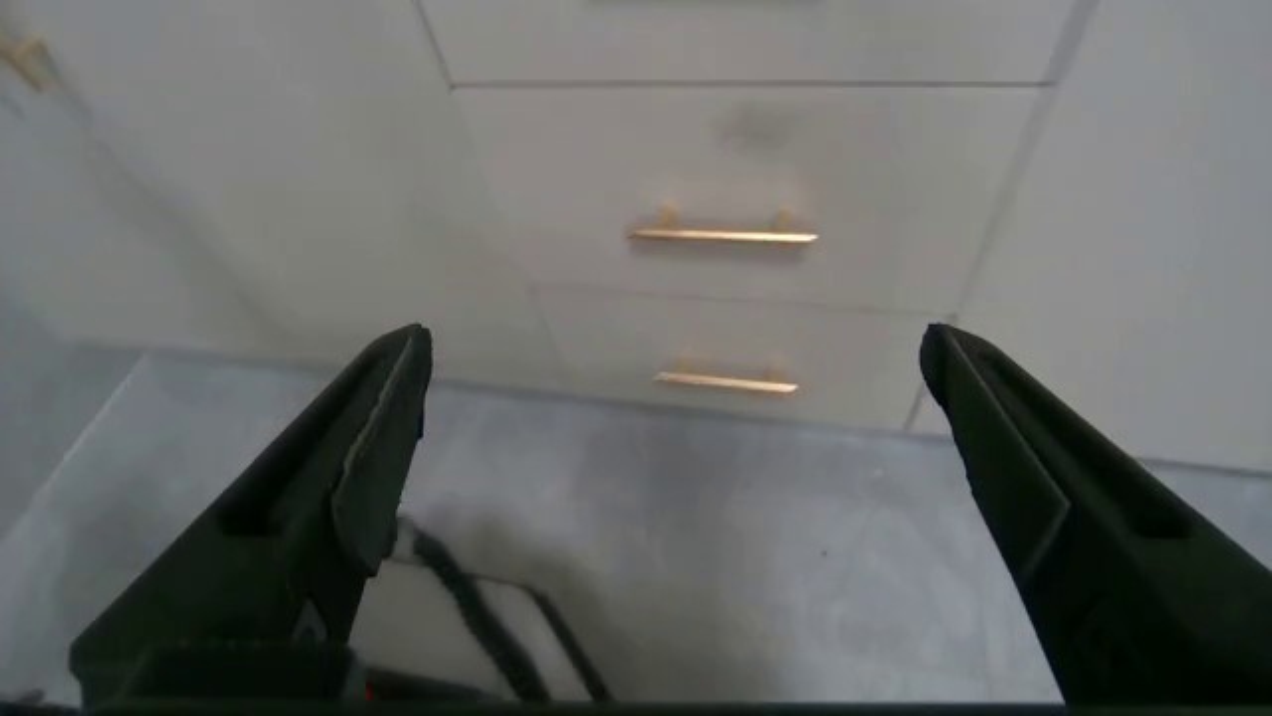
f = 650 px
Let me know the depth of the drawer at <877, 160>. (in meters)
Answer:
About 0.478 m.
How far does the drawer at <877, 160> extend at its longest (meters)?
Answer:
About 0.411 m.
